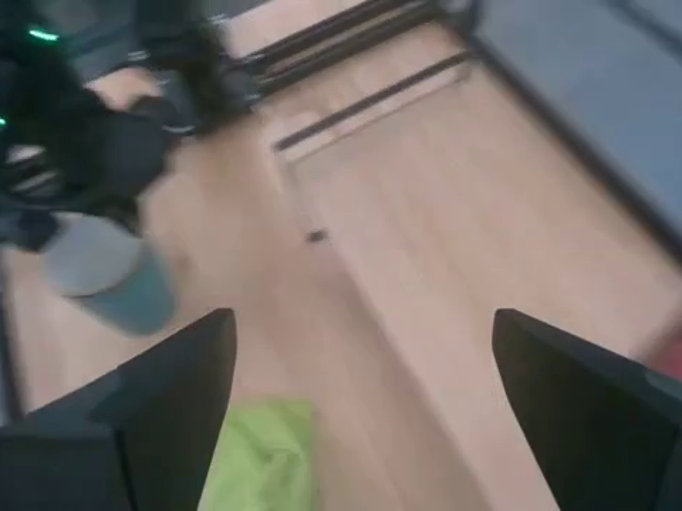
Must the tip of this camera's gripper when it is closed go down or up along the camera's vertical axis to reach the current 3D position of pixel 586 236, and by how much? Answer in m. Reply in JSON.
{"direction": "up", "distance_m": 0.034}

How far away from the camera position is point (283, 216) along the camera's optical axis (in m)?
0.600

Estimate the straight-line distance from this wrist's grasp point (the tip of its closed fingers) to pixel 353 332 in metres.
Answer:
0.417

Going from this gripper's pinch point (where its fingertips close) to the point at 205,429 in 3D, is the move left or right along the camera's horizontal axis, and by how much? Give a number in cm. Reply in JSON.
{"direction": "left", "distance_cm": 3.3}

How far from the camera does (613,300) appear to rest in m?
0.355

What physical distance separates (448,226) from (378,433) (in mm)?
225

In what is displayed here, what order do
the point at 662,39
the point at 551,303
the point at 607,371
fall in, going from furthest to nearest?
the point at 662,39, the point at 551,303, the point at 607,371

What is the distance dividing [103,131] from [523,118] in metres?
0.515

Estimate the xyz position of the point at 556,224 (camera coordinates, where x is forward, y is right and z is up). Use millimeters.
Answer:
(389, 179, 25)

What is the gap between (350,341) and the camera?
0.517 m

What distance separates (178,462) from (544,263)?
35.8 cm

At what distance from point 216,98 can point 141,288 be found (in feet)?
1.051

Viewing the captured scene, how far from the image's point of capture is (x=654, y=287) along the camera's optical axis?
1.168 feet

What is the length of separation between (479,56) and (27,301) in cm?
71.5

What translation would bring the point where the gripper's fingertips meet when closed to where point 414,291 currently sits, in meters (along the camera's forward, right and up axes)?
(0.270, 0.051, -0.011)

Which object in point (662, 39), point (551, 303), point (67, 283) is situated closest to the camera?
point (551, 303)

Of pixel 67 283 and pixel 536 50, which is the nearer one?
pixel 67 283

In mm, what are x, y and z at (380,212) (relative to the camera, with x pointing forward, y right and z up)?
(416, 35, 39)

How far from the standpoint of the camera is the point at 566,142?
1.959 feet

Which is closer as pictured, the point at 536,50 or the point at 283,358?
the point at 283,358

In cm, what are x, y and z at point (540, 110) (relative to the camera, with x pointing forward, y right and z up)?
(62.7, 26.9, 19.6)

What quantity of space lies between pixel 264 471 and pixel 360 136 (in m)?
0.336

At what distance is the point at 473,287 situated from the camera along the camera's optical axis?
374 mm

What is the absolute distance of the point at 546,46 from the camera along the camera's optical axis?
1908 mm

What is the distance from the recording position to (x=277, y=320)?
0.538m

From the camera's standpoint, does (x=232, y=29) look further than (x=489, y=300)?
Yes

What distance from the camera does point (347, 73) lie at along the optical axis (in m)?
0.698
